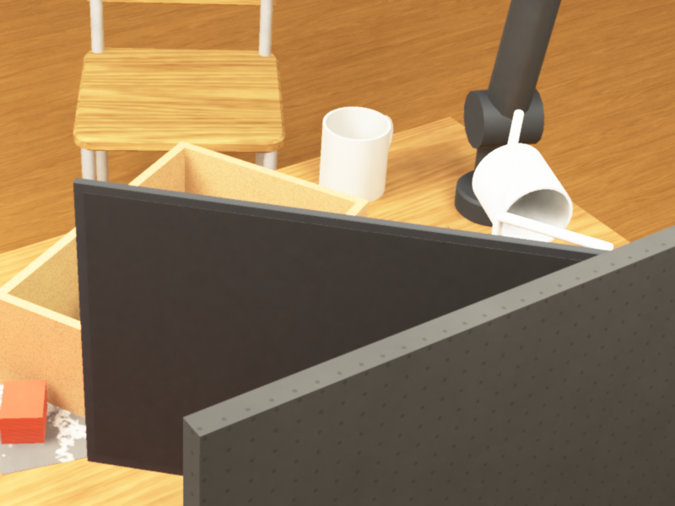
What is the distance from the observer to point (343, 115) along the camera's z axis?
1963mm

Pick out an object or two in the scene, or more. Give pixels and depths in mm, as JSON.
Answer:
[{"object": "mug", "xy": [354, 156], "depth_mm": 1903}]

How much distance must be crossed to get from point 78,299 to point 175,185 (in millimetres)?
217

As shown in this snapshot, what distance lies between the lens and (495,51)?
4.45m

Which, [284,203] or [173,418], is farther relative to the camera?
[284,203]

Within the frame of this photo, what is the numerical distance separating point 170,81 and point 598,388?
2.25 metres

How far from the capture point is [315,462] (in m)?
0.93

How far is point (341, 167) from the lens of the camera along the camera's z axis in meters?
1.92

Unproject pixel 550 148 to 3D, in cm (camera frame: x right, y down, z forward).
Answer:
(58.4, -28.5, 398.5)

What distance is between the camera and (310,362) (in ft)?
4.22

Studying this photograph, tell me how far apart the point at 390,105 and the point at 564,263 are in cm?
297.6

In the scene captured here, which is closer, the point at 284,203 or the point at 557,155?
the point at 284,203

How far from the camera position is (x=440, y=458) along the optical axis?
3.325 ft

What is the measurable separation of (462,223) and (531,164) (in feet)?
1.10

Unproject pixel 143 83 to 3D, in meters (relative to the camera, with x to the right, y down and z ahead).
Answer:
(-0.427, -0.374, 3.196)

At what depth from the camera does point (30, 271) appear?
5.157 feet

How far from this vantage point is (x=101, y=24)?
10.712 ft

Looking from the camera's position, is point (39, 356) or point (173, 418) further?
point (39, 356)
